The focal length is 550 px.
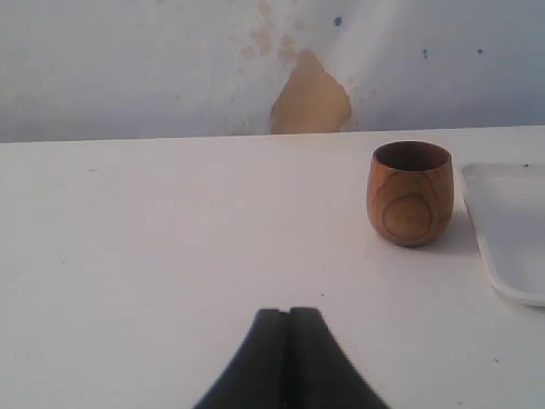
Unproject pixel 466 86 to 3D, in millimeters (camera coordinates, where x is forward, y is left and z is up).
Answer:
(729, -259, 158)

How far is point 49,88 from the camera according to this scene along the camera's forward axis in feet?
2.43

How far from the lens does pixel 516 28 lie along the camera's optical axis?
0.69 metres

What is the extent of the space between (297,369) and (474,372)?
29.4cm

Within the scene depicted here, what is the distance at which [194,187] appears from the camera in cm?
60.3

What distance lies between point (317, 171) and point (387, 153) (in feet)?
0.46

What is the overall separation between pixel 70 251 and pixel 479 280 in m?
0.35

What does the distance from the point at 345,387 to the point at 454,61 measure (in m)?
0.70

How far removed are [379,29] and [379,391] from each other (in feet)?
1.63

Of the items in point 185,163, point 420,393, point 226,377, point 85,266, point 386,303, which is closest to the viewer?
point 226,377

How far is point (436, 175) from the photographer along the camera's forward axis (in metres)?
0.45

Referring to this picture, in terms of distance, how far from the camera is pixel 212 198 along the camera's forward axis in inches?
22.82

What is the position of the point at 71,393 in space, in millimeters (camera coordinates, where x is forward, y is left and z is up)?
(351, 126, -119)

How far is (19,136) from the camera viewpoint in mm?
775

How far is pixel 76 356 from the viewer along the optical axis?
15.03 inches

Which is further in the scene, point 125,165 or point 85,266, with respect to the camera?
point 125,165

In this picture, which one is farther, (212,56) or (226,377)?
(212,56)

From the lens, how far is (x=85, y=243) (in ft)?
1.68

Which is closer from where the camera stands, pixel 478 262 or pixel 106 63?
pixel 478 262

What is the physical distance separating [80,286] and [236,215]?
0.16m

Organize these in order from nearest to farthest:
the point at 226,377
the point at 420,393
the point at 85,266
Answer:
1. the point at 226,377
2. the point at 420,393
3. the point at 85,266

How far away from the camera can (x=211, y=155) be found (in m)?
0.68

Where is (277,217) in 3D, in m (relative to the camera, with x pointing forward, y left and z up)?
(0.537, -0.005, -0.013)
